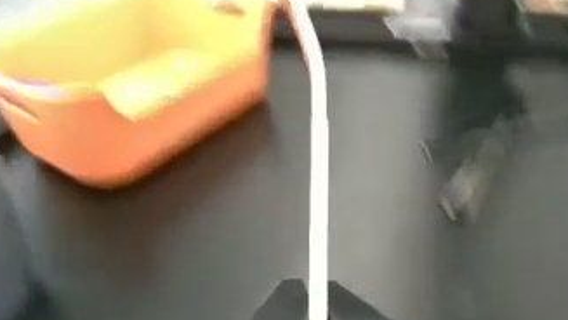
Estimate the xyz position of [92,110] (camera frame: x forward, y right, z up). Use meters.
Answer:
(0.334, -0.114, 0.029)

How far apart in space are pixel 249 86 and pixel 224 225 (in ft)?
0.456

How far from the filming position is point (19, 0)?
10.693 ft

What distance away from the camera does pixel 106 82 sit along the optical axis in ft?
1.586

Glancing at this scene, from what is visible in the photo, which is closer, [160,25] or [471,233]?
[471,233]

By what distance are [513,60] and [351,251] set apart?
0.258 m

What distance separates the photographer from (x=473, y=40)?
49.4 cm

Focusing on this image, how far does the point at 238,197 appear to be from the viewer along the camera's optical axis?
0.359m

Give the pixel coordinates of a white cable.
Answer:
[310,152]

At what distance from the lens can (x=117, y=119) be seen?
1.132 feet

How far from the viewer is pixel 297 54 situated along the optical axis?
0.521 meters

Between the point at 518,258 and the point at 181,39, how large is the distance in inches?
13.55

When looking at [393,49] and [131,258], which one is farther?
[393,49]

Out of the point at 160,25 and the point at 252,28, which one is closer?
the point at 252,28

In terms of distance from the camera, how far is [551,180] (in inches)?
13.66

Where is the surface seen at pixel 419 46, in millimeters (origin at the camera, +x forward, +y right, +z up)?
(506, 117, 98)

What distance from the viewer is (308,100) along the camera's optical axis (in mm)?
452

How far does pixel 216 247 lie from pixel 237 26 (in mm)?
216
